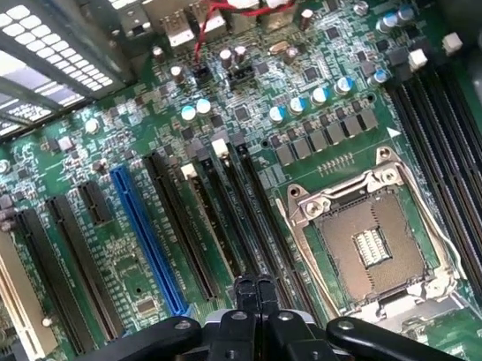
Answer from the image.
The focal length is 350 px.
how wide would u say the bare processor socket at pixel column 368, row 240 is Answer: Looks like 0.047m.
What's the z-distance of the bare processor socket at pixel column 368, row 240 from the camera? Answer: Depth: 0.199m.
